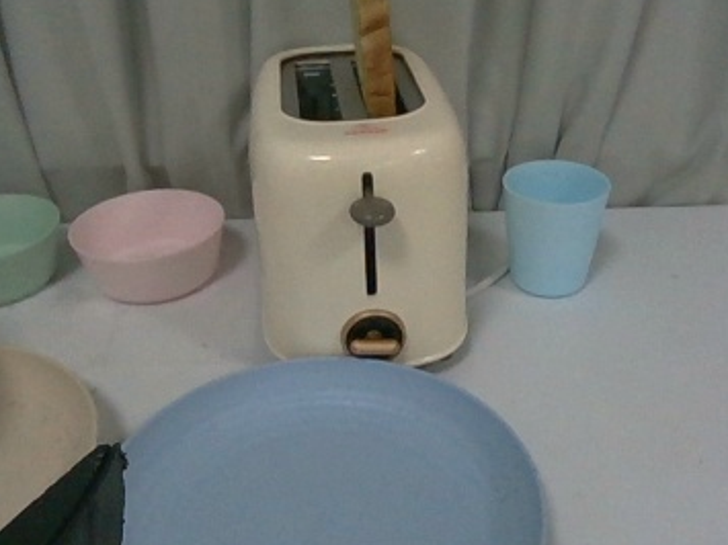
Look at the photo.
Of the surface at 99,177 and the surface at 339,380, the camera is farther from the surface at 99,177.
The camera depth at the blue plate at 318,523 is 0.43m.
Relative to the surface at 284,543, the surface at 154,177 is further back by 0.29m.
Of the surface at 169,459 and the surface at 571,380, the lower depth value goes to the surface at 169,459.
The Euclidean distance from the blue plate at 318,523 to the surface at 464,476 measures 0.08m.
